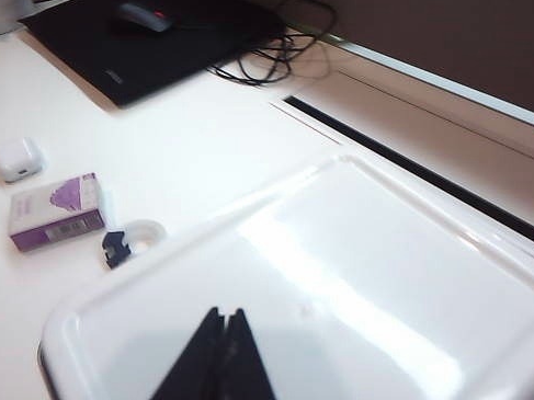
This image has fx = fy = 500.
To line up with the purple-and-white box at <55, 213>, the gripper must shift left.
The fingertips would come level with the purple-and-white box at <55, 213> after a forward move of 294 millimeters.
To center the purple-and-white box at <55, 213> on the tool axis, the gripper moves 202 millimeters left and 224 millimeters down.
